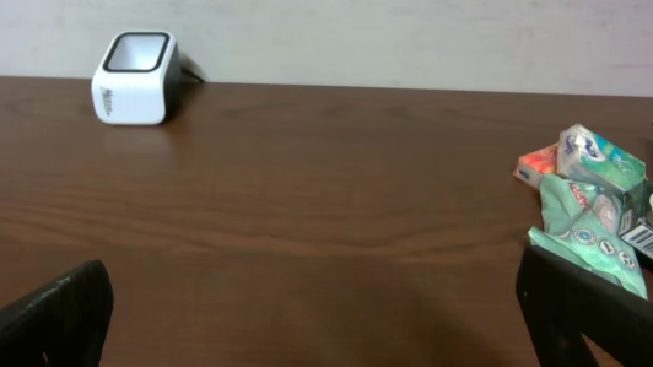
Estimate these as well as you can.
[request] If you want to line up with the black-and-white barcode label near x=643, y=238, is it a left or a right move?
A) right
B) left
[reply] A) right
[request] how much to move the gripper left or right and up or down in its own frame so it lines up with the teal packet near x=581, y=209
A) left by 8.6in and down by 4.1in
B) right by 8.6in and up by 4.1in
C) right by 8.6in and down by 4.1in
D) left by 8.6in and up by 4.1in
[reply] C) right by 8.6in and down by 4.1in
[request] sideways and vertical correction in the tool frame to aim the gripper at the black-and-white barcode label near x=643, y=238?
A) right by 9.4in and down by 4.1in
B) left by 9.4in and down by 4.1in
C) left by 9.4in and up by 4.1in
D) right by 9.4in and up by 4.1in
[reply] A) right by 9.4in and down by 4.1in
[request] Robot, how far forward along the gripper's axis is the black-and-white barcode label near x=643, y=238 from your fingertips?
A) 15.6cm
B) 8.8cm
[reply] A) 15.6cm
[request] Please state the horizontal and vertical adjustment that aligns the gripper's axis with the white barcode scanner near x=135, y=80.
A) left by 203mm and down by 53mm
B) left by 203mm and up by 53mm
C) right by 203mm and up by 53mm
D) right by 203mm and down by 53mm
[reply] A) left by 203mm and down by 53mm
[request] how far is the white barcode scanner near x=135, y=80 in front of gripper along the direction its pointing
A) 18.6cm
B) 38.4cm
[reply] B) 38.4cm
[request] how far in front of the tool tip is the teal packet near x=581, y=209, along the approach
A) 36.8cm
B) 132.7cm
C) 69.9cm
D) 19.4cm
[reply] D) 19.4cm
